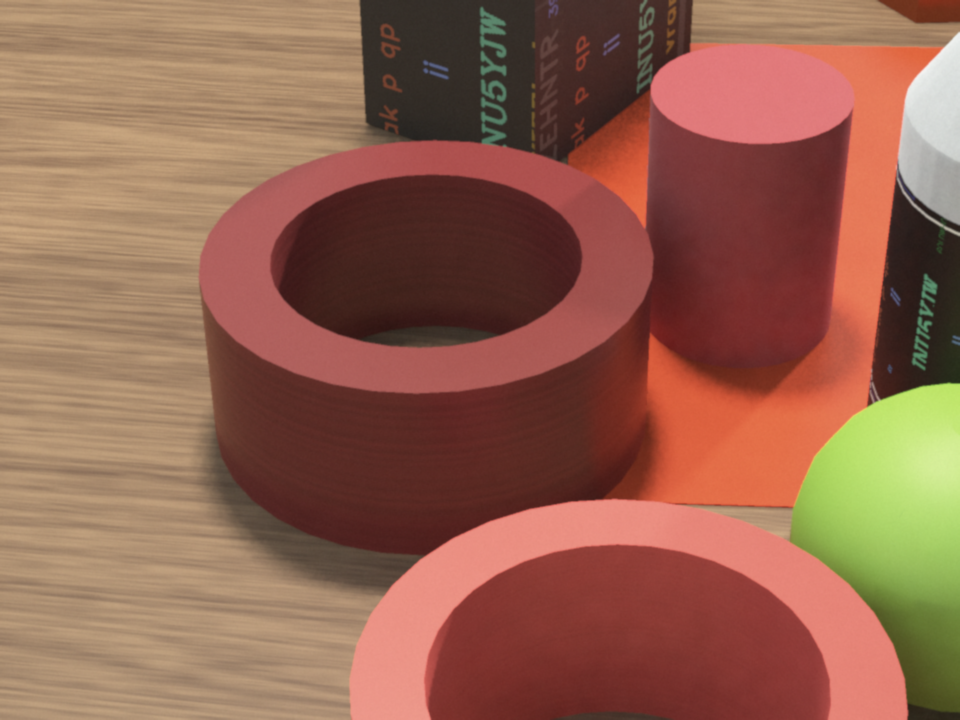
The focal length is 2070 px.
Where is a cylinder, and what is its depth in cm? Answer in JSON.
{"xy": [745, 202], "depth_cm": 51.5}
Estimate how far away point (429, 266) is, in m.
0.551
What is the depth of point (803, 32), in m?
0.698
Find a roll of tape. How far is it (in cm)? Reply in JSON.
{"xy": [429, 410], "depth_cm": 46.2}
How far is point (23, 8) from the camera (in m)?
0.719
